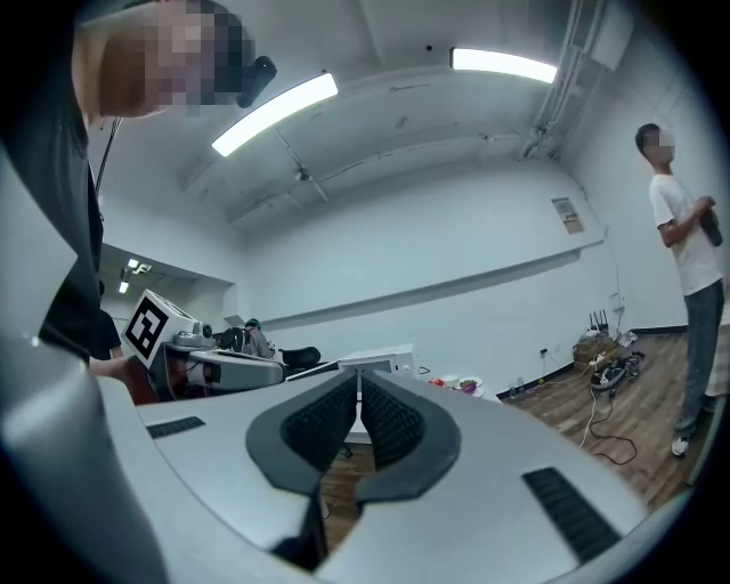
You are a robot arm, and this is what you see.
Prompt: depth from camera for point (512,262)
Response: ~1574 millimetres

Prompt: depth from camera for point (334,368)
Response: ~888 millimetres

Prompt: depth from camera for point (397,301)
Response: ~2005 millimetres

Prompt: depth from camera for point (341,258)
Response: ~2144 millimetres

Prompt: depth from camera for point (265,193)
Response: ~2173 millimetres

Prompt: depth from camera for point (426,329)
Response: ~1863 millimetres

